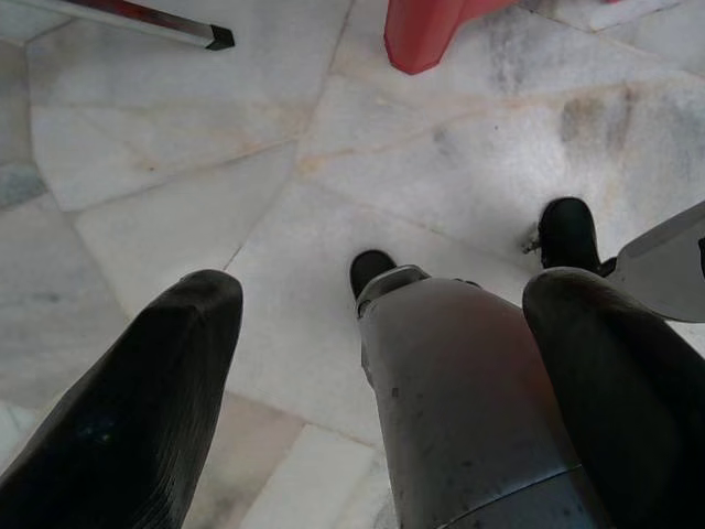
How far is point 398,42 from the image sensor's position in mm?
536

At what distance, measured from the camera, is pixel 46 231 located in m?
0.614

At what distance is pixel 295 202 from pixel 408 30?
0.822ft

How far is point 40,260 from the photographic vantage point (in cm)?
61.8

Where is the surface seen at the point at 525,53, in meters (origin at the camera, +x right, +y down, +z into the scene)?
(0.223, -0.278, 0.584)

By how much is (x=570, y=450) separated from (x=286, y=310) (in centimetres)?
55.1

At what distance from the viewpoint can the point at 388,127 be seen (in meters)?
0.593

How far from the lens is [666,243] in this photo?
353 millimetres

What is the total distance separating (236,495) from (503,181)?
0.585m

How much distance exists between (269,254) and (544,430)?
547 millimetres

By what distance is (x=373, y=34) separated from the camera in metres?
0.581

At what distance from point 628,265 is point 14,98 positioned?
76.9 centimetres

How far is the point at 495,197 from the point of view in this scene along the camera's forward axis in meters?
0.600

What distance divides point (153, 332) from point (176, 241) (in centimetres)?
58.8

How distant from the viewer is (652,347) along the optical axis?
65mm

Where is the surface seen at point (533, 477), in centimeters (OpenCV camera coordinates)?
(3.3, 3.9, 8.2)

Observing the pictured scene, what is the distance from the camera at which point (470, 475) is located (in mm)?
89

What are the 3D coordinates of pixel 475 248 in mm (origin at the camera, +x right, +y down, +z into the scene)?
(161, -22, 606)
